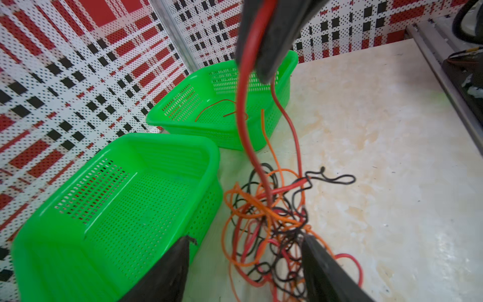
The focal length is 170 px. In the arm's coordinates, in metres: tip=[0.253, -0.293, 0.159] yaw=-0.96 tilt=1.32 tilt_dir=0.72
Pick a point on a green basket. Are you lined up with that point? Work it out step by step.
Green basket: at (143, 195)
Spot straight below the gripper: (298, 295)
Gap right in the picture ≈ -0.313 m
Gap up in the picture ≈ 0.188 m
Picture right, in the arm's axes = (cos(yaw), sin(yaw)) = (cos(-0.96), sin(-0.96)) = (0.574, -0.819)
Picture up, in the arm's axes = (-sin(yaw), cos(yaw)) = (0.819, 0.574)
Move = gap right * picture right + gap up * picture up = -0.313 * (0.574, -0.819) + 0.188 * (0.819, 0.574) = (-0.026, 0.364) m
Goal = tip + move = (0.253, -0.293) + (-0.026, 0.364) = (0.227, 0.071) m
Length of the move = sqrt((-0.026)^2 + 0.364^2) = 0.365 m
Lined up (within 0.02 m)? 0.365 >= 0.02, so no
